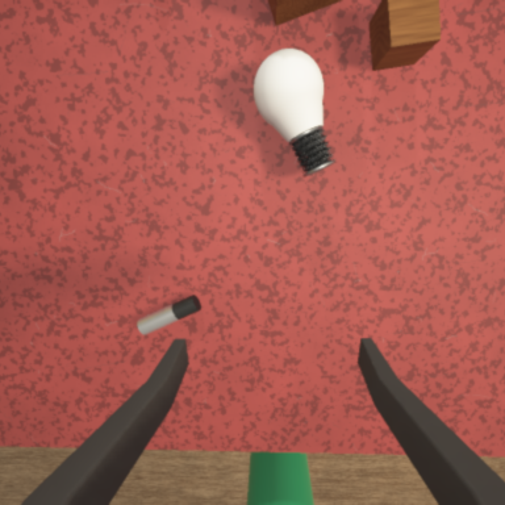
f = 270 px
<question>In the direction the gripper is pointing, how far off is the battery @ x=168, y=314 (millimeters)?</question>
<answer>Roughly 102mm ahead of the tips.</answer>
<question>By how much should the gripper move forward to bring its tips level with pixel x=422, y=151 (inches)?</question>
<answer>5.7in along the approach axis.</answer>
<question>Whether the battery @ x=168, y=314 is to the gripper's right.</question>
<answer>Nope.</answer>
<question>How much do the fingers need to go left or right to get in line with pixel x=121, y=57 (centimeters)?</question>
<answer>Looks like 10.9cm to the left.</answer>
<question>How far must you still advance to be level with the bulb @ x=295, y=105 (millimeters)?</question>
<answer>That'd be 106mm.</answer>
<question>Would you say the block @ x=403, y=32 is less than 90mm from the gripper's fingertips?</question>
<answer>Nope.</answer>
